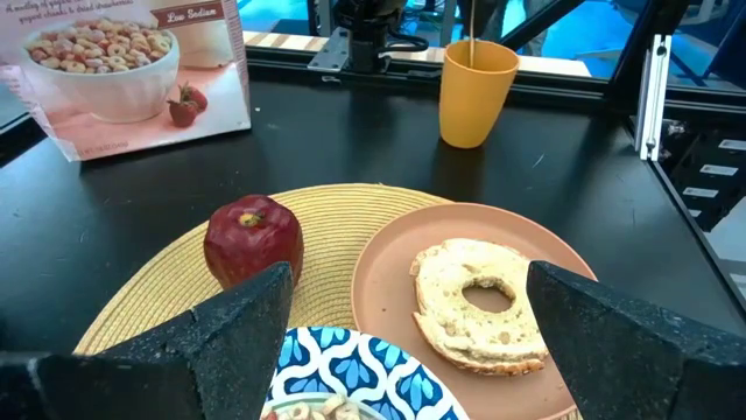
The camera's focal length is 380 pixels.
If the bagel is struck on the side facing away from the apple, which way does it get knocked from the camera's view, left or right? Return JSON. Answer: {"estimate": "left"}
To close the sideways distance to the bagel, should the arm shift right or left as seen by the wrist camera? Return JSON. Answer: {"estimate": "right"}
For someone facing the lens head-on, which arm, right or left, could reach the apple without crossing their body? Return JSON. Answer: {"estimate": "right"}
